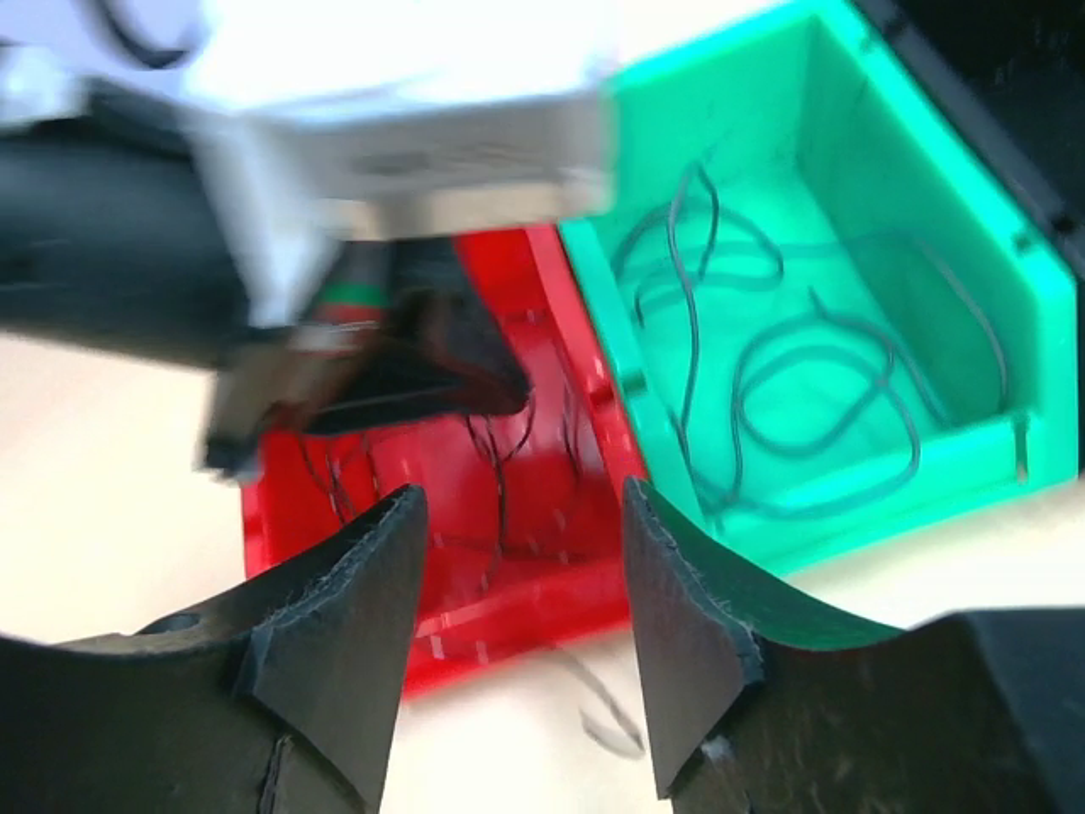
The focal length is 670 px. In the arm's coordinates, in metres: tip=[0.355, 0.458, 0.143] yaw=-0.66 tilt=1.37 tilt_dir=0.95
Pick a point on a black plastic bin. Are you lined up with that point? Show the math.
Black plastic bin: pixel (1001, 63)
Going straight down, the gripper lands at: (579, 573)
Gap right in the image: about 0.184 m
Gap up in the image: about 0.202 m
Image right, in the arm's axes = (cos(yaw), sin(yaw)) = (cos(-0.66), sin(-0.66)) = (0.790, -0.613)
Image up, in the arm's axes = (-sin(yaw), cos(yaw)) = (0.613, 0.790)
Move = gap right * image right + gap up * image up = 0.184 * (0.790, -0.613) + 0.202 * (0.613, 0.790) = (0.269, 0.047) m
Goal = tip + move = (0.355, 0.458) + (0.269, 0.047) = (0.624, 0.505) m
Distance to move = sqrt(0.269^2 + 0.047^2) = 0.273 m
Lined up (within 0.02 m)? 0.273 >= 0.02, so no
